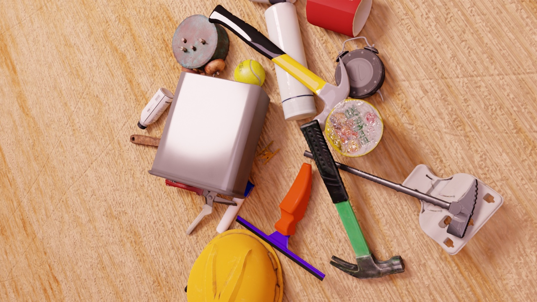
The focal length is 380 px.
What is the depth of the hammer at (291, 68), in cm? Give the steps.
Edges: (217, 5), (329, 113)
Real size across the view ≈ 29.8 cm
Size in the image = √((329 - 217)² + (113 - 5)²) = 156 px
Distance = focal length × real size / size in the image = 380 × 29.8 / 156 = 72.6 cm
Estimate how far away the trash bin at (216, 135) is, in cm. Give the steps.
Edges: (228, 79), (199, 188)
Real size across the view ≈ 23.2 cm
Size in the image = √((228 - 199)² + (188 - 79)²) = 113 px
Distance = focal length × real size / size in the image = 380 × 23.2 / 113 = 78.0 cm
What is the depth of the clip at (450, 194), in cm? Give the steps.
Edges: (412, 170), (480, 228)
Real size across the view ≈ 15.5 cm
Size in the image = √((480 - 412)² + (228 - 170)²) = 89 px
Distance = focal length × real size / size in the image = 380 × 15.5 / 89 = 66.2 cm
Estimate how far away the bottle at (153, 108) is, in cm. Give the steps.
Edges: (168, 90), (139, 128)
Real size across the view ≈ 11.7 cm
Size in the image = √((168 - 139)² + (128 - 90)²) = 48 px
Distance = focal length × real size / size in the image = 380 × 11.7 / 48 = 92.6 cm
